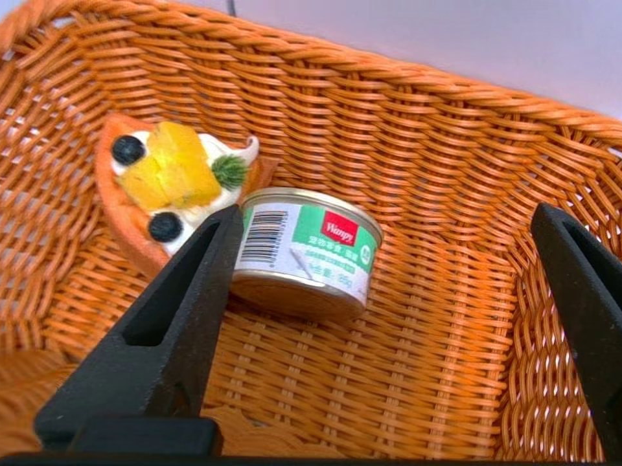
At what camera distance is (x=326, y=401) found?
0.19 meters

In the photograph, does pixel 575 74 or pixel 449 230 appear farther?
pixel 449 230

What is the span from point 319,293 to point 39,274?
0.447 ft

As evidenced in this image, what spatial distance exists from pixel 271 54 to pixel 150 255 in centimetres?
10.3

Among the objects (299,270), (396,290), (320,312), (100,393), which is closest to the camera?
(100,393)

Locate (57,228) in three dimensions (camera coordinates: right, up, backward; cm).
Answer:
(-12.2, 0.2, -21.5)

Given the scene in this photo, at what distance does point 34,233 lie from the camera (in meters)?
0.21

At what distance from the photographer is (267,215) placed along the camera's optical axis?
0.17 m

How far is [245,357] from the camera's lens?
0.657 feet

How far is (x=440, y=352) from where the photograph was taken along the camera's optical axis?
0.658ft

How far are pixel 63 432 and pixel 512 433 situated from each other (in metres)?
0.18

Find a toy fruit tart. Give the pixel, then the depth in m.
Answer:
(168, 175), 0.180 m

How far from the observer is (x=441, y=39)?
0.18 meters

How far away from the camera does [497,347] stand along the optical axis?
0.656 ft

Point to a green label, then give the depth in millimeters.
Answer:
[304,252], 169 millimeters

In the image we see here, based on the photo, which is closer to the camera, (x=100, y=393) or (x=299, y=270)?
(x=100, y=393)

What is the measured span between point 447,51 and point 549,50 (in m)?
0.04

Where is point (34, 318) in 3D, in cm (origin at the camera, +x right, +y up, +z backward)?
(-12.6, -3.9, -20.3)

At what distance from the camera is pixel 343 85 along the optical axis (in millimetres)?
190
